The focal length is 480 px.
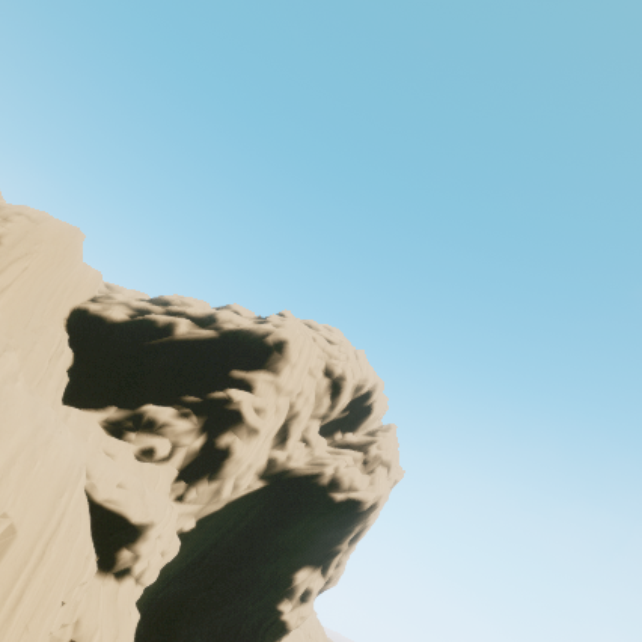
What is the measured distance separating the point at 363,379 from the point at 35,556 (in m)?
29.9

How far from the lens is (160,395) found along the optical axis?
32.9 metres

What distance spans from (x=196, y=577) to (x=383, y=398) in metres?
21.8

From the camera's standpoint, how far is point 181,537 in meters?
34.3

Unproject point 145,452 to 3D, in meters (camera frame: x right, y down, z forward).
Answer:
(-10.01, 7.52, 29.63)

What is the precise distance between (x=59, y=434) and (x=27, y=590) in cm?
574

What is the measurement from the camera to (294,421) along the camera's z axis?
3877cm

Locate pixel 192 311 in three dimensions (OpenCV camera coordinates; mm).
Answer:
(-9707, -844, 37959)

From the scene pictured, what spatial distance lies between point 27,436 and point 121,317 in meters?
17.3

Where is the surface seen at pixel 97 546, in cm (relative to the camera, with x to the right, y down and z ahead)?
(-1039, 1050, 2468)

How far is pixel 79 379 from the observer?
32475 millimetres

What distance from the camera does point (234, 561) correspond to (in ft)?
130

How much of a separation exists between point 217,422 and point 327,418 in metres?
12.8

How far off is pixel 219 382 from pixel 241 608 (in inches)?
806

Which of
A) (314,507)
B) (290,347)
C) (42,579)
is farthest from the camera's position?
(314,507)

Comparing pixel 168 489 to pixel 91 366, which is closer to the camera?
pixel 168 489

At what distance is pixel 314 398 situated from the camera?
4011 centimetres

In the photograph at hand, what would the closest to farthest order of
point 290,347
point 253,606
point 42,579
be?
point 42,579 < point 290,347 < point 253,606

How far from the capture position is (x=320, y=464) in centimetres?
3992

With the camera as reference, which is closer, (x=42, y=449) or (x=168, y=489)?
(x=42, y=449)

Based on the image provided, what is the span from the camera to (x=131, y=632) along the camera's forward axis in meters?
26.7

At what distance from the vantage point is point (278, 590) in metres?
42.5

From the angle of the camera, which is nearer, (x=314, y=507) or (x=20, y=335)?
(x=20, y=335)
